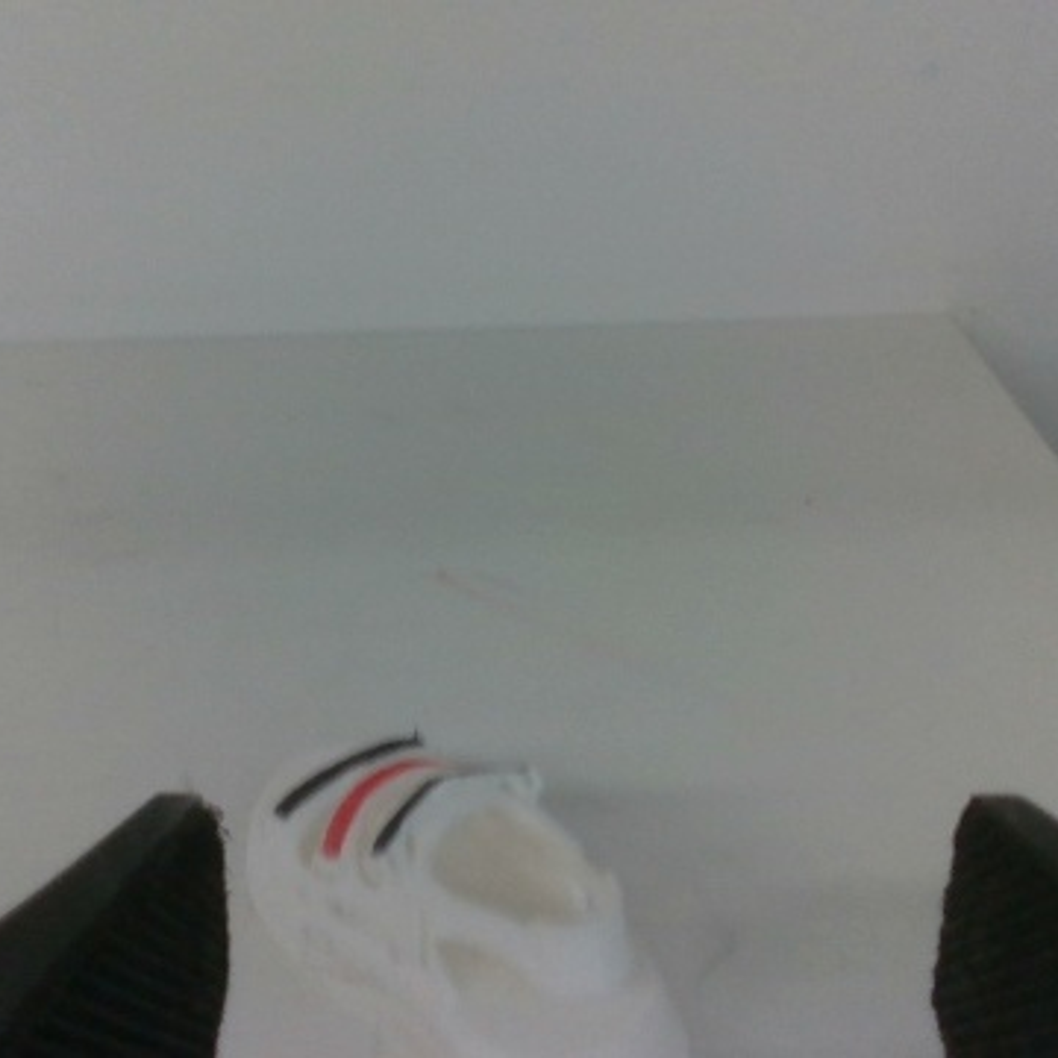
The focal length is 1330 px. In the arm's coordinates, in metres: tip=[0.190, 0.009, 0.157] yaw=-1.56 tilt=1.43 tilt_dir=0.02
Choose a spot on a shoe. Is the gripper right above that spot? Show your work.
Shoe: pixel (436, 900)
Going straight down, the gripper lands: below the picture
Gap right in the picture: about -0.029 m
Gap up in the picture: about 0.109 m
Picture right, in the arm's axes = (cos(yaw), sin(yaw)) = (cos(-1.56), sin(-1.56)) = (0.011, -1.000)
Picture up, in the arm's axes = (-sin(yaw), cos(yaw)) = (1.000, 0.011)
Move = gap right * picture right + gap up * picture up = -0.029 * (0.011, -1.000) + 0.109 * (1.000, 0.011) = (0.109, 0.030) m
New position = tip + move = (0.190, 0.009) + (0.109, 0.030) = (0.299, 0.039) m
Distance to move = sqrt(0.109^2 + 0.030^2) = 0.113 m
Lined up (within 0.02 m)? 0.113 >= 0.02, so no
